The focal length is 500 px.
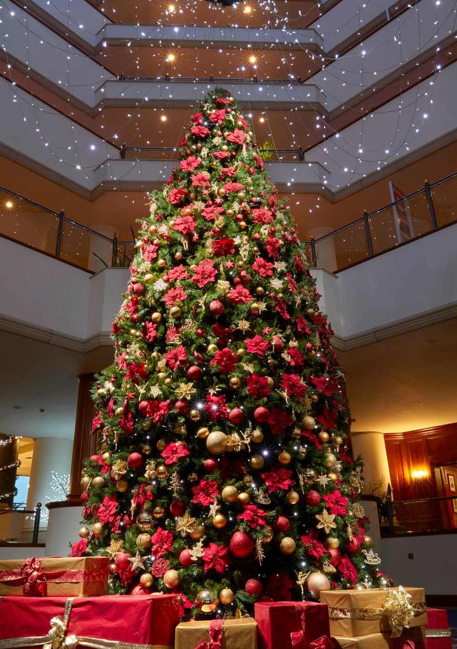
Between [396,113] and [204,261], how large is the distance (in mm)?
6283

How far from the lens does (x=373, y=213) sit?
637cm

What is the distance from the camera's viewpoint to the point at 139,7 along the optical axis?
373 inches

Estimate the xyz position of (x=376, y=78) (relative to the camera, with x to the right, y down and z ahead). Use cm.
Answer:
(236, -391, 817)

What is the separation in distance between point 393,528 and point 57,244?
600 cm

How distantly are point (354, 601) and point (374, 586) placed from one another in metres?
0.63

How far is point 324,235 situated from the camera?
6.76 metres

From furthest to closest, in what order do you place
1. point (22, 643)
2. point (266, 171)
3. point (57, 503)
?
point (57, 503) > point (266, 171) > point (22, 643)

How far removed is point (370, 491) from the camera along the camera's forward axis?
914cm

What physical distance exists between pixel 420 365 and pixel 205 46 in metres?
6.64

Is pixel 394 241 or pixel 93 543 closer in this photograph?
pixel 93 543

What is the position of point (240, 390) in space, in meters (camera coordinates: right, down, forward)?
(0.06, 0.31, 2.34)

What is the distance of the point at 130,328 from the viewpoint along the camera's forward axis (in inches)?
113

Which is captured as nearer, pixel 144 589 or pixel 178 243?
pixel 144 589

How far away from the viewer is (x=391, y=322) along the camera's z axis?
562cm

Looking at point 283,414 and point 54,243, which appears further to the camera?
point 54,243

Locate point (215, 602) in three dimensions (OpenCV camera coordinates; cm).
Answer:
(-5, 110, 197)

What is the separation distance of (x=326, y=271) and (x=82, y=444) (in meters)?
3.71

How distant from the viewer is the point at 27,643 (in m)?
1.94

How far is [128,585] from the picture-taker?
87.1 inches

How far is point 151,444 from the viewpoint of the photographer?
8.02ft

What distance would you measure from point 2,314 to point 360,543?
13.9ft

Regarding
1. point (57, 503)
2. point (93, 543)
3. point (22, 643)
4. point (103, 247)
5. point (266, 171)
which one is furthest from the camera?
point (103, 247)
